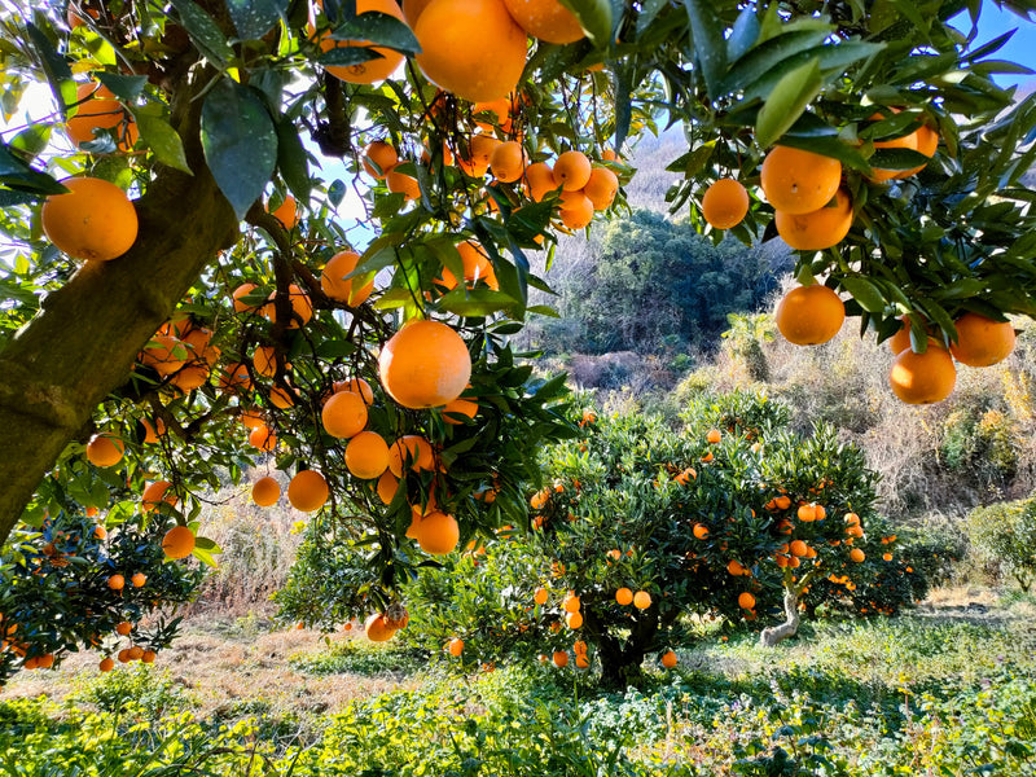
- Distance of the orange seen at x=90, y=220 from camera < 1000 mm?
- Yep.
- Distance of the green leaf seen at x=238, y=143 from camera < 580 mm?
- Yep.
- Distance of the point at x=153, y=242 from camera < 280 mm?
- Nope.
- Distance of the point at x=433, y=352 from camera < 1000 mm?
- Yep.
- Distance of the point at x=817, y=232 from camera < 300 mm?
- Nope.
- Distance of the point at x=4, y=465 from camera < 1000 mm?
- Yep.
